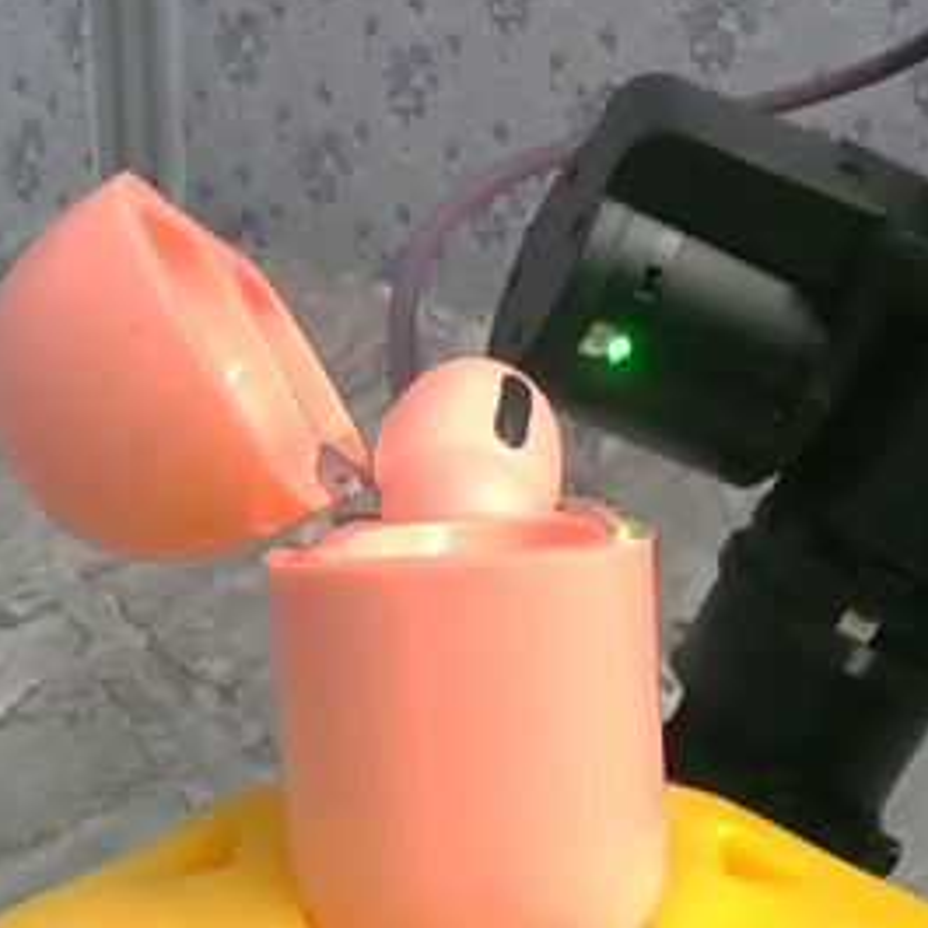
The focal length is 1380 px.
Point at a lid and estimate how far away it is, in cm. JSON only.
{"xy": [169, 414], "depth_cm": 6.8}
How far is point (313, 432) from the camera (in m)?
0.074
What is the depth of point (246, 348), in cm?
7.0
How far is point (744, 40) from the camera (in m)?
0.710
